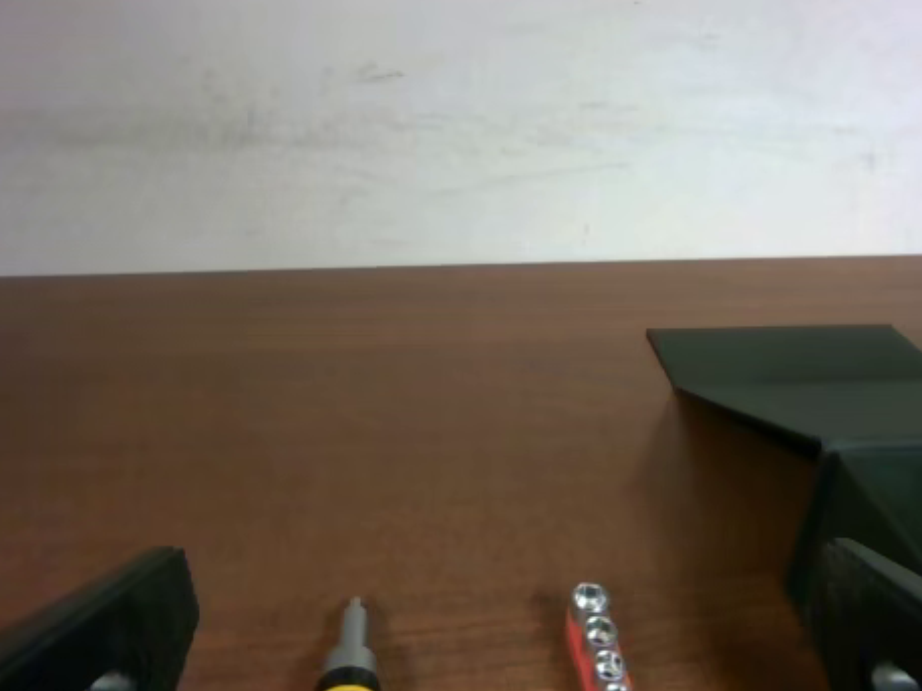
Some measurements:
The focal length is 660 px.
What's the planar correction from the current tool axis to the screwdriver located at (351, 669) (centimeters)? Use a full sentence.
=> To line the gripper up with the screwdriver located at (351, 669), it should move 5.8 cm left and 14.4 cm down.
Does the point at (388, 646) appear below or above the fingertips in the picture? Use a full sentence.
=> In the picture, the point at (388, 646) is below the fingertips.
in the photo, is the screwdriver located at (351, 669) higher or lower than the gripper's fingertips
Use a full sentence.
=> In the photo, the screwdriver located at (351, 669) appears lower than the gripper's fingertips.
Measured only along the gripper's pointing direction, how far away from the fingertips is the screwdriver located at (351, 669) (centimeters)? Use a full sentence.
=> In the pointing direction, the distance still to close between the jaws and the screwdriver located at (351, 669) is 9.4 cm.
